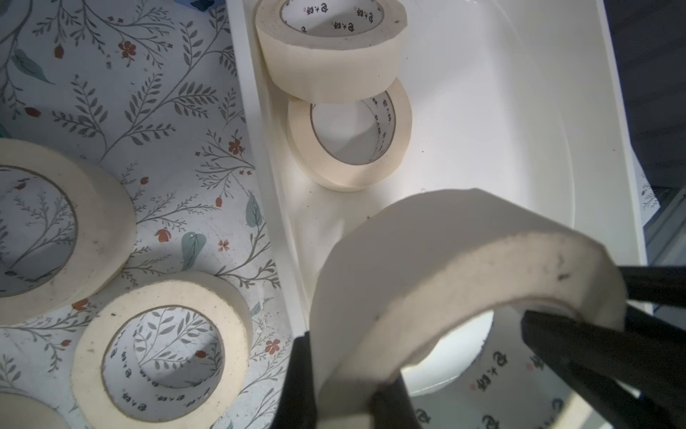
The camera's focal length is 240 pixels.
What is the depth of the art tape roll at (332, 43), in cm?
17.3
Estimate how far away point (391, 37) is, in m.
0.169
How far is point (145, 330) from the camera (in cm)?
20.7
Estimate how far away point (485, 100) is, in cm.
28.9
